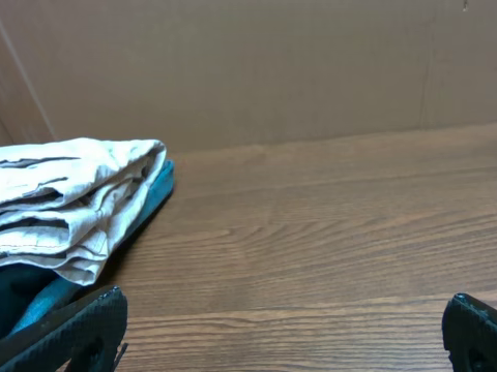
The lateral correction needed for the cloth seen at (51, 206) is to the left.
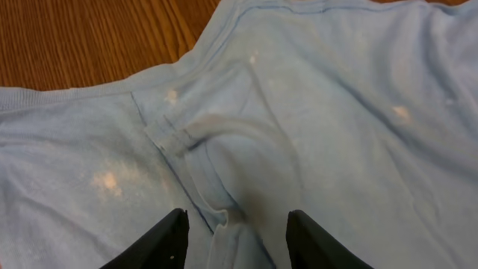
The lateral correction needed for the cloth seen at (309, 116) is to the right.
